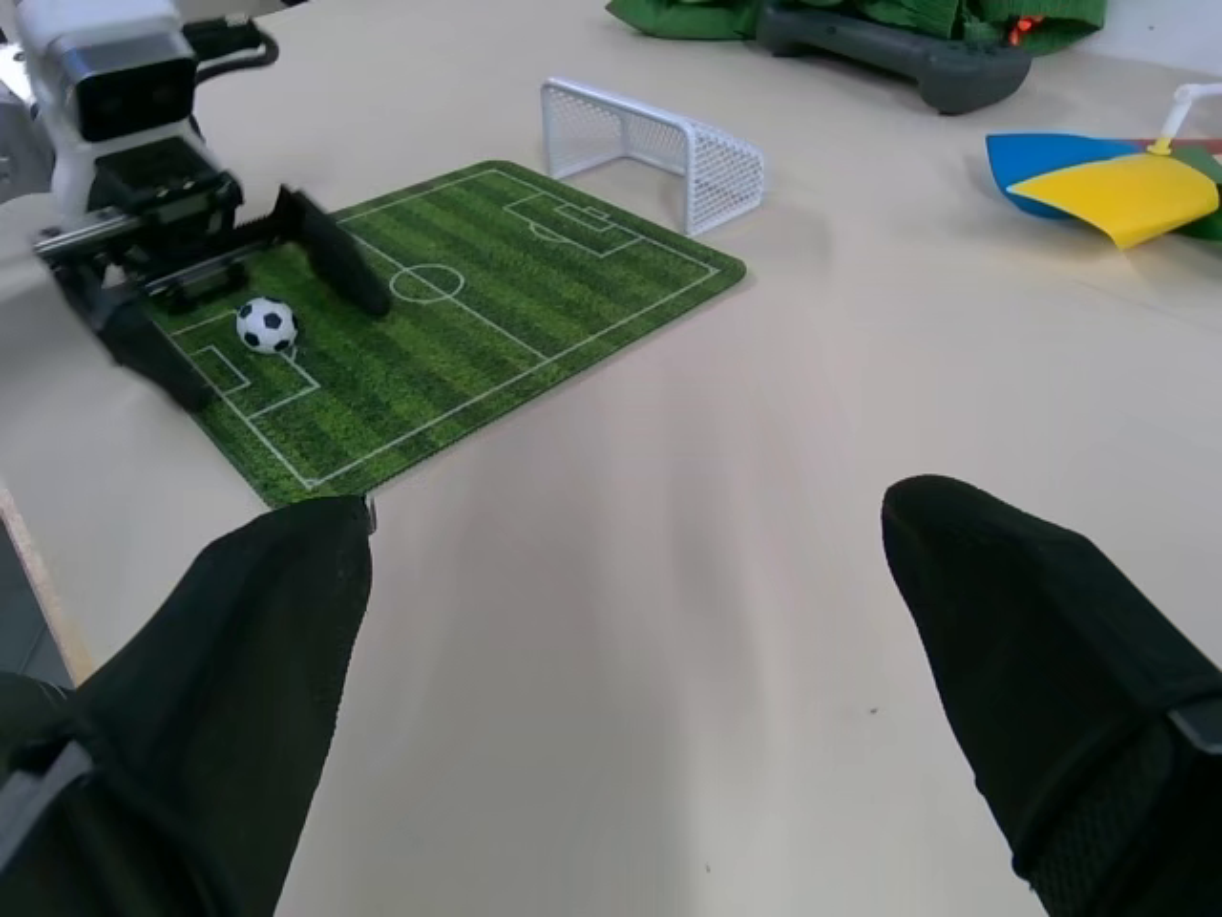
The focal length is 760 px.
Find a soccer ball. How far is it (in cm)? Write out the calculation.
Location: (264, 319)
Opposite edges: (267, 298), (267, 354)
Span in the image = 354 - 298 = 56 px
True span: about 2.2 cm
Depth = focal length * true span / span in the image = 760 * 2.2 / 56 = 29.9 cm
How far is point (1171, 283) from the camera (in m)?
0.338
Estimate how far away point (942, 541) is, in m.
0.087
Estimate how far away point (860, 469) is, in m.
0.250
